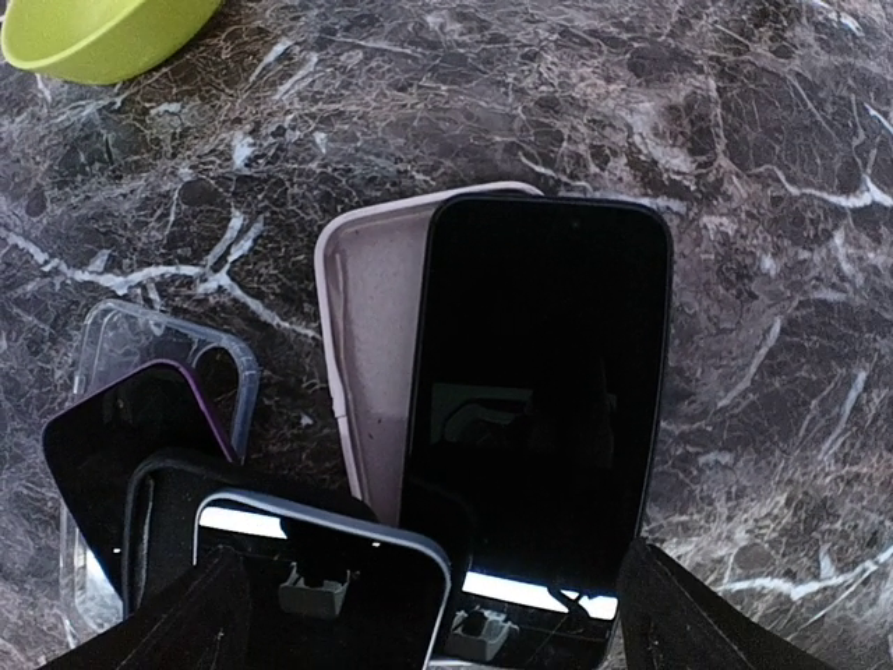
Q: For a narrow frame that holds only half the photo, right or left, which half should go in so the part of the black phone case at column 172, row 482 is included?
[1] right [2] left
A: 2
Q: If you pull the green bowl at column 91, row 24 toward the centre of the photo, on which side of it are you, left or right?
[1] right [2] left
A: 1
